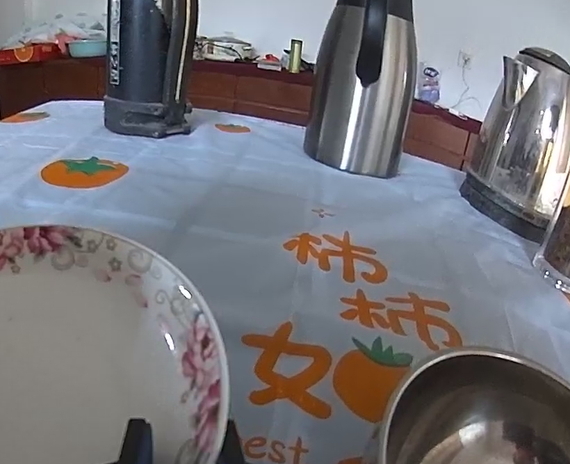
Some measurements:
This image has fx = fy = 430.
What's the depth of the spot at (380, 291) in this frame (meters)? 0.288 meters
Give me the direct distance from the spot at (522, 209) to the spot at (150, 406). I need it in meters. 0.522 meters
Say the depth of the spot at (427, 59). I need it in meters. 2.276 meters
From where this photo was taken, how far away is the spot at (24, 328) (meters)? 0.148 meters
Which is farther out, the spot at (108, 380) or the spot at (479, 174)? the spot at (479, 174)
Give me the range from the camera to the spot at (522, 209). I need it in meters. 0.495 meters
